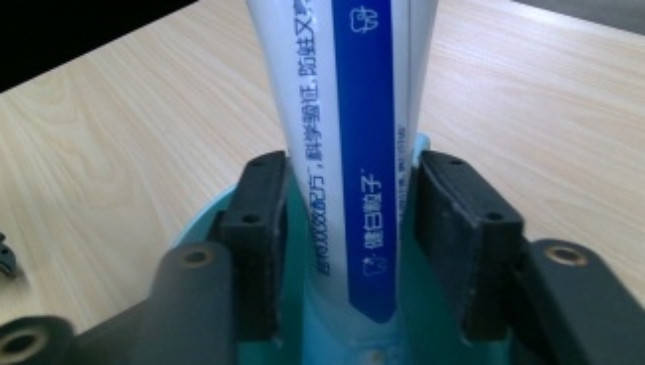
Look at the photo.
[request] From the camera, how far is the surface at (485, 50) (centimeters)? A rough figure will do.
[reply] It's about 32 cm away.
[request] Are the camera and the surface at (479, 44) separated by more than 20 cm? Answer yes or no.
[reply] yes
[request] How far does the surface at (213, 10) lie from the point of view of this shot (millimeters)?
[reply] Maybe 451 mm.
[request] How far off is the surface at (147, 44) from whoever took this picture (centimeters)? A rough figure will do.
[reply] 42 cm, roughly.
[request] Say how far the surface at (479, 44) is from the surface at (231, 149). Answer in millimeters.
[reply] Estimated: 206 mm.
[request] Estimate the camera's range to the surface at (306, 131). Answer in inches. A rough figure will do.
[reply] Around 3 in.
